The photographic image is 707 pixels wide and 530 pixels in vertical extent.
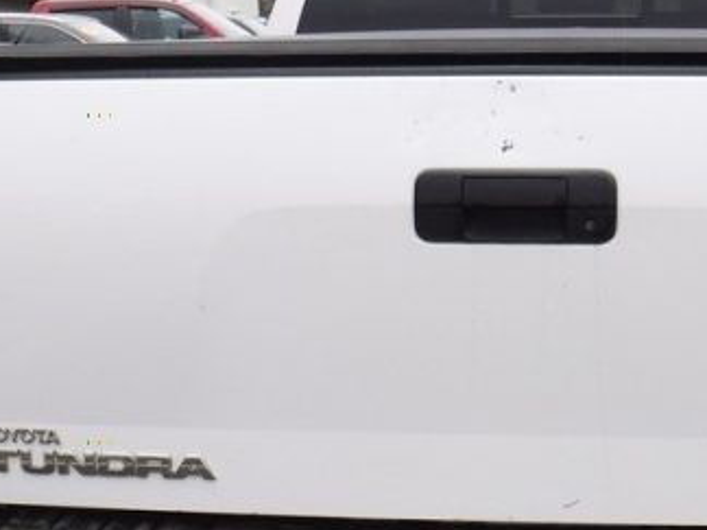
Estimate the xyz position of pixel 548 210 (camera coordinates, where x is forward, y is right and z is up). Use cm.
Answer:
(213, 32, 9)

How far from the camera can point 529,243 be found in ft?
7.01

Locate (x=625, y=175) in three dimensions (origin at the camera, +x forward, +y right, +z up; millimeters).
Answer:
(2088, 435, 144)

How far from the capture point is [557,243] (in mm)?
2124

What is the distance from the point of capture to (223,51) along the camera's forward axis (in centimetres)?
228

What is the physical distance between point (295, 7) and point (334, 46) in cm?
219

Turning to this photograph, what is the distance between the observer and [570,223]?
6.95 ft

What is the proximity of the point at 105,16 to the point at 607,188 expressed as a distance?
1625cm

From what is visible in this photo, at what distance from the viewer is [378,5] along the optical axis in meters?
4.31

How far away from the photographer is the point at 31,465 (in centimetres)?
239

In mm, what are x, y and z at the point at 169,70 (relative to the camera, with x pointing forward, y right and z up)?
(2288, -301, 322)

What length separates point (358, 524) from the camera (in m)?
2.29

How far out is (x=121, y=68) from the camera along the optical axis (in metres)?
2.30

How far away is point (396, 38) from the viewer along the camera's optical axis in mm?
2281
